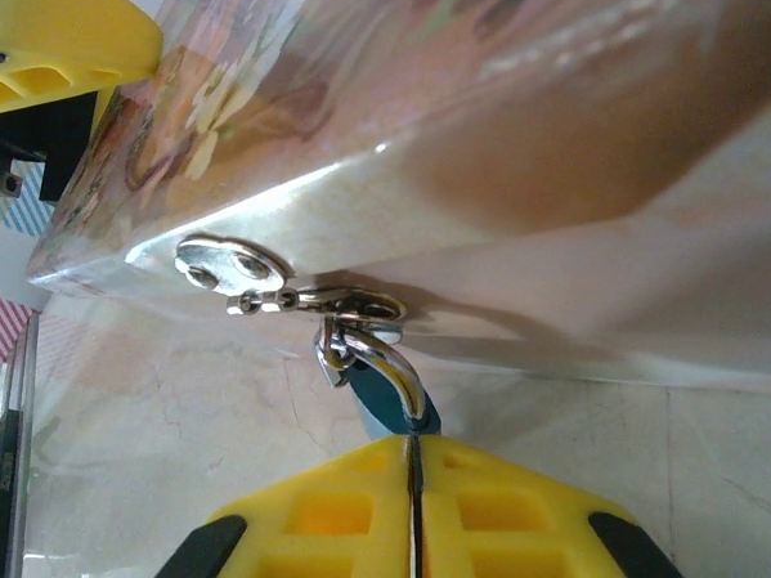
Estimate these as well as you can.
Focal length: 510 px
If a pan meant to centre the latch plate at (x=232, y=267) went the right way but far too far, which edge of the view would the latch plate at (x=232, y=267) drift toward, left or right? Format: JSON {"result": "right"}
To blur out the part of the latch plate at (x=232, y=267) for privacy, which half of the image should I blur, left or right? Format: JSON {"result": "left"}
